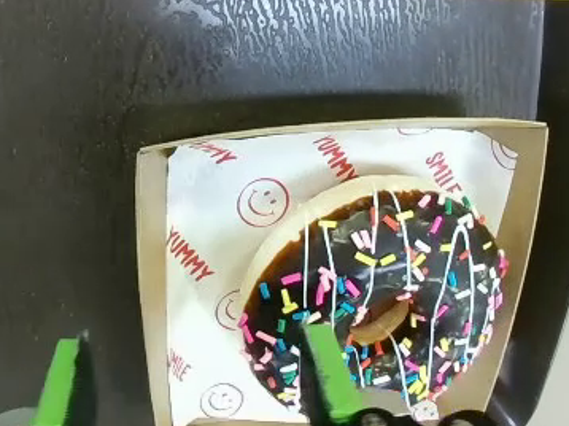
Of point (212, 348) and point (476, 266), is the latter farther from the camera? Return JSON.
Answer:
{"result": false}
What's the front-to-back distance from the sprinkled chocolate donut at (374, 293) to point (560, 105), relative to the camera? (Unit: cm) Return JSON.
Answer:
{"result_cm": 3}
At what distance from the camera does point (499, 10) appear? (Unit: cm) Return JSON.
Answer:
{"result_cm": 20}
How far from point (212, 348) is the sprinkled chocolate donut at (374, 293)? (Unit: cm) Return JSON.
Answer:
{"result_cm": 7}
